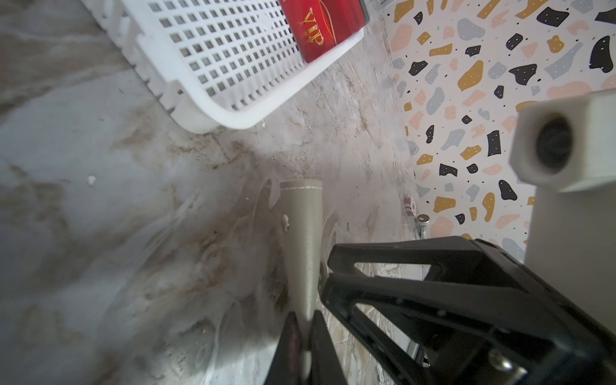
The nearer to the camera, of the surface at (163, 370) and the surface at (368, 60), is the surface at (163, 370).
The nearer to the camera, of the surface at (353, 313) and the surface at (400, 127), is the surface at (353, 313).
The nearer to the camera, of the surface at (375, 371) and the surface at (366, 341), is the surface at (366, 341).
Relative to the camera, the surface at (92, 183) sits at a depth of 8.5 centimetres.
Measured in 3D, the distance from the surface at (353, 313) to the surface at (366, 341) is 1.3 centimetres.
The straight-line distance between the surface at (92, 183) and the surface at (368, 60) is 43.1 centimetres.
